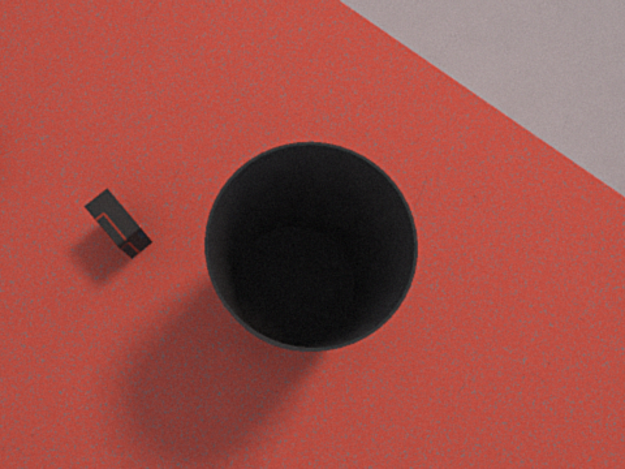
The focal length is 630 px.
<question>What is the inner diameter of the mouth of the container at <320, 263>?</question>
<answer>Approx. 10 cm</answer>
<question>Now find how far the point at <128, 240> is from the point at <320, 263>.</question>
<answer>Approx. 14 cm</answer>
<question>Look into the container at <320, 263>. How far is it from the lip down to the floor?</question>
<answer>Approx. 16 cm</answer>
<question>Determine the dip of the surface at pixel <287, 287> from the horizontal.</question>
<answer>Approx. 0 degrees</answer>
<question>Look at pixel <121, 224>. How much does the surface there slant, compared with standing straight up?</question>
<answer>Approx. 90 degrees</answer>
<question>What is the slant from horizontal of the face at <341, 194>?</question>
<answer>Approx. 88 degrees</answer>
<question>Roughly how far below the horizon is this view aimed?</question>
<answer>Approx. 77 degrees</answer>
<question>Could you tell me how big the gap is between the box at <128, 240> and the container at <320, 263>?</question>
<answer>Approx. 6 cm</answer>
